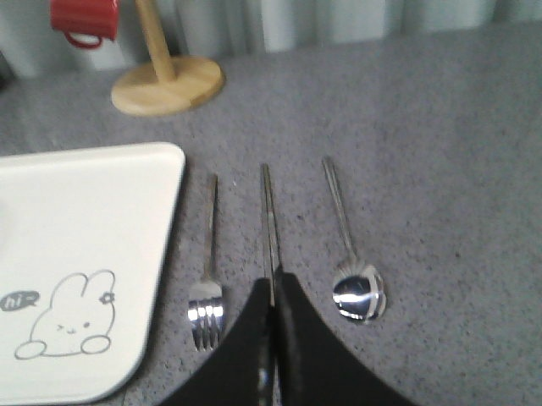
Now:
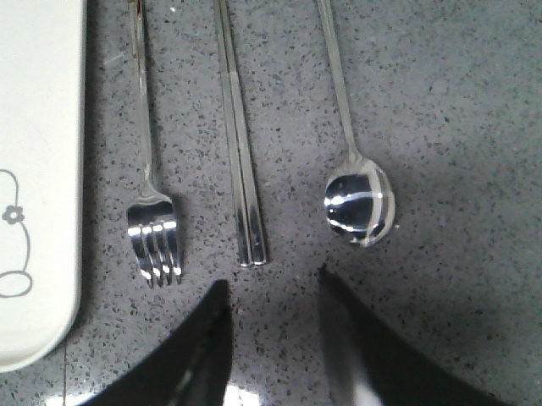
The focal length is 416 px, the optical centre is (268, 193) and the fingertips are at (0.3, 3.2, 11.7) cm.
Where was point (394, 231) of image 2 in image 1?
[387, 313]
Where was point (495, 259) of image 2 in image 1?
[471, 334]
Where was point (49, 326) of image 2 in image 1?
[116, 374]
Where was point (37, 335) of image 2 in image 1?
[108, 377]
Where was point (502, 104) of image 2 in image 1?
[462, 232]
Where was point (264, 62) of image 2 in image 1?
[291, 209]
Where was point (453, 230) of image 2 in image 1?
[434, 313]
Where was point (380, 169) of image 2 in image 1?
[374, 270]
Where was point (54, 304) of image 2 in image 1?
[125, 356]
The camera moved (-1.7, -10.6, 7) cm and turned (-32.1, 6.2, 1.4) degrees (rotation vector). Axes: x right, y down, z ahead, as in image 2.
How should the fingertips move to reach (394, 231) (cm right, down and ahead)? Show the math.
In image 1: (387, 313)
Lens distortion: small
Without the rotation = (387, 313) rotated by (32.1, -6.2, -1.4) degrees = (339, 71)
Parallax in y = 71 - 231 = -160 px
Pixels from centre = 71 - 193 = -122 px
Depth = (focal length * move down - pixels from centre * move ahead) / parallax = (416 * (-10.6) - (-122) * 7) / (-160) = (-4409.6 - (-854)) / (-160) = -3555.6 / (-160) = 22.2 cm
Right of the camera = (x - centre x) * depth / focal length = (394 - 268) * 22.2 / 416 = 6.7 cm
Down from the camera = (y - centre y) * depth / focal length = (231 - 193) * 22.2 / 416 = 2.0 cm
From the fingertips = (right, down, depth) - fingertips = (6.7, 2.0, 22.2) - (0.3, 3.2, 11.7) = (6.4, -1.2, 10.5) cm
Between the fingers? no
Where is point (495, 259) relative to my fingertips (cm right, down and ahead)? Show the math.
In image 1: (471, 334)
Lens distortion: small
Without the rotation = (471, 334) rotated by (32.1, -6.2, -1.4) degrees = (414, 89)
Parallax in y = 89 - 259 = -170 px
Pixels from centre = 89 - 193 = -104 px
Depth = (focal length * move down - pixels from centre * move ahead) / parallax = (416 * (-10.6) - (-104) * 7) / (-170) = (-4409.6 - (-728)) / (-170) = -3681.6 / (-170) = 21.7 cm
Right of the camera = (x - centre x) * depth / focal length = (495 - 268) * 21.7 / 416 = 11.8 cm
Down from the camera = (y - centre y) * depth / focal length = (259 - 193) * 21.7 / 416 = 3.4 cm
From the fingertips = (right, down, depth) - fingertips = (11.8, 3.4, 21.7) - (0.3, 3.2, 11.7) = (11.5, 0.2, 10.0) cm
Between the fingers? no
